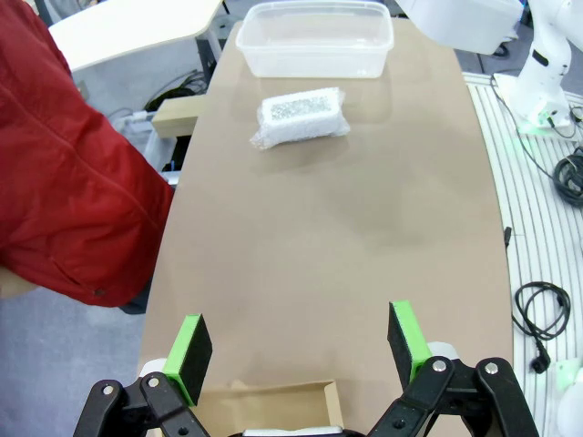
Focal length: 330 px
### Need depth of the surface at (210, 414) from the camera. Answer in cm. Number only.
43.2

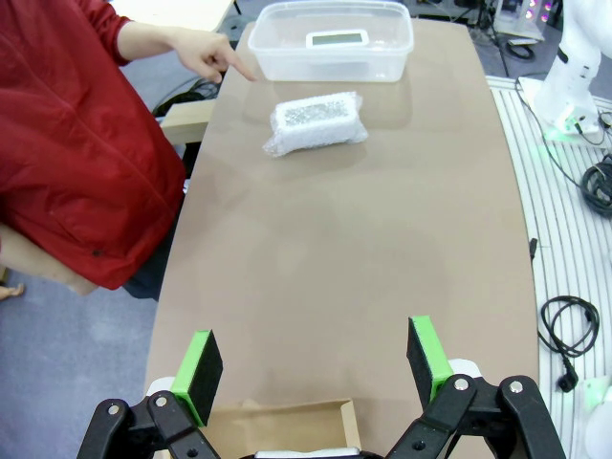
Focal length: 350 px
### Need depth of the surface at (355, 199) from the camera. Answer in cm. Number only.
56.3

